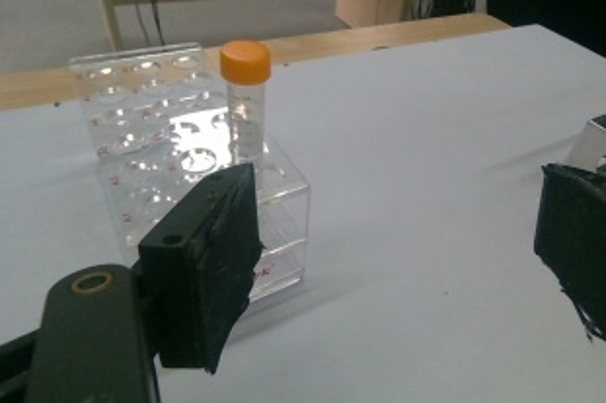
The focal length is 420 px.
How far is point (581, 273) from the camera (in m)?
0.084
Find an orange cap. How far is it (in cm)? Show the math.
Location: (244, 53)
Opposite edges: (221, 63), (269, 63)
Apparent size = 269 − 221 = 48 px
Real size ≈ 2.0 cm
Distance from the camera = focal length × real size ÷ apparent size = 420 × 2.0 ÷ 48 = 17.5 cm
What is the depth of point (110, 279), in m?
0.065
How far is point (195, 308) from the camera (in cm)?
6.9
